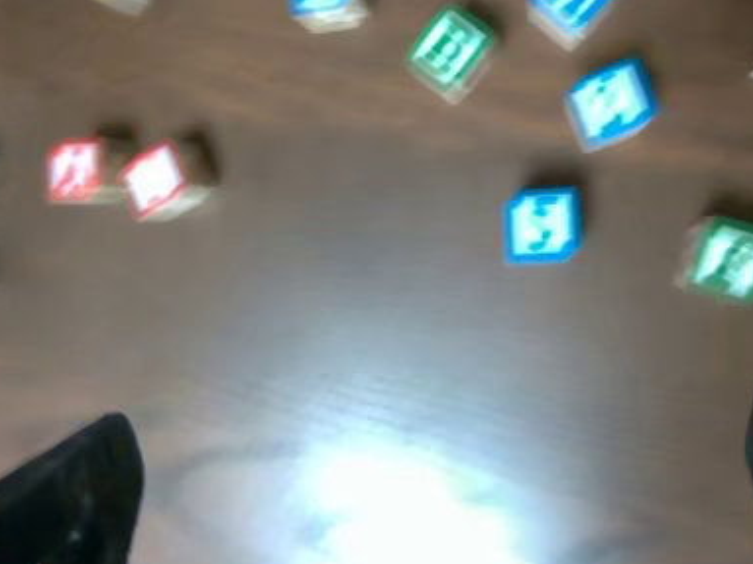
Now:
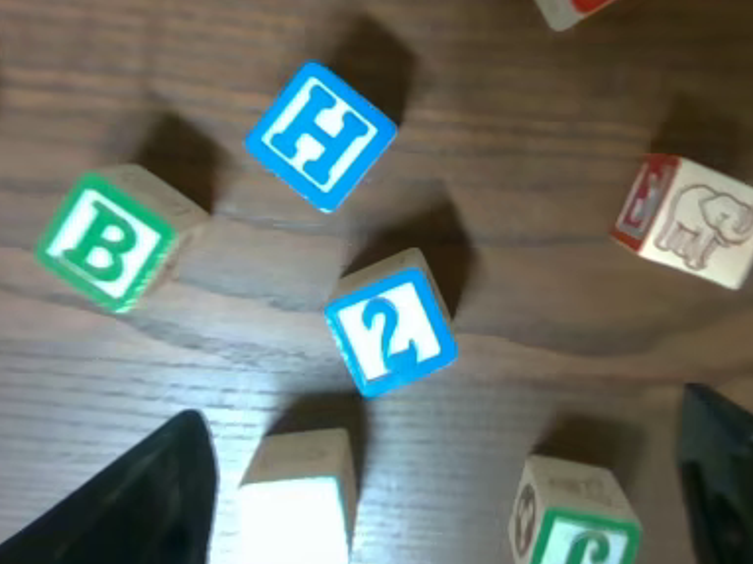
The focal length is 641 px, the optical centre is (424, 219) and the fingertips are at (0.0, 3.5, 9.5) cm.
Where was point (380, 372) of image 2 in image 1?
[597, 133]
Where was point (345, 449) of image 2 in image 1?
[571, 196]
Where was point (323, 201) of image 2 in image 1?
[569, 30]
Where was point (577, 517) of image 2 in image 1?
[732, 229]
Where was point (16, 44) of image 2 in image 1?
out of view
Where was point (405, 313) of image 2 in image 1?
[618, 95]
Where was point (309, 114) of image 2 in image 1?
out of view
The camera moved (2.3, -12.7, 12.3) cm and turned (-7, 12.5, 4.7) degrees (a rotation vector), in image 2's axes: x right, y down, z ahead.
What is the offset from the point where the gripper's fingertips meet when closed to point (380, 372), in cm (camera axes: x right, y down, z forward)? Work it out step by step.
Same point in image 1: (597, 133)
Lens distortion: small
With the camera's turn undone = (597, 133) rotated by (7, -12.5, -4.7) degrees = (445, 47)
Parallax in y = 47 - 372 = -325 px
Pixels from centre = 47 - 219 = -172 px
Depth = (focal length * move down - pixels from centre * move ahead) / parallax = (641 * (-12.7) - (-172) * 12.3) / (-325) = (-8140.7 - (-2115.6)) / (-325) = -6025.1 / (-325) = 18.5 cm
Right of the camera = (x - centre x) * depth / focal length = (380 - 424) * 18.5 / 641 = -1.3 cm
Down from the camera = (y - centre y) * depth / focal length = (372 - 219) * 18.5 / 641 = 4.4 cm
From the fingertips = (right, down, depth) - fingertips = (-1.3, 4.4, 18.5) - (0.0, 3.5, 9.5) = (-1.3, 0.9, 9.0) cm
Would closing now pinch that exact spot? no
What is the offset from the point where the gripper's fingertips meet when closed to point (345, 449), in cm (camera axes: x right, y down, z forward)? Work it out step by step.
Same point in image 1: (571, 196)
Lens distortion: small
With the camera's turn undone = (571, 196) rotated by (7, -12.5, -4.7) degrees = (424, 112)
Parallax in y = 112 - 449 = -337 px
Pixels from centre = 112 - 219 = -107 px
Depth = (focal length * move down - pixels from centre * move ahead) / parallax = (641 * (-12.7) - (-107) * 12.3) / (-337) = (-8140.7 - (-1316.1)) / (-337) = -6824.6 / (-337) = 20.3 cm
Right of the camera = (x - centre x) * depth / focal length = (345 - 424) * 20.3 / 641 = -2.5 cm
Down from the camera = (y - centre y) * depth / focal length = (449 - 219) * 20.3 / 641 = 7.3 cm
From the fingertips = (right, down, depth) - fingertips = (-2.5, 7.3, 20.3) - (0.0, 3.5, 9.5) = (-2.5, 3.8, 10.8) cm
Would closing now pinch that exact spot? no
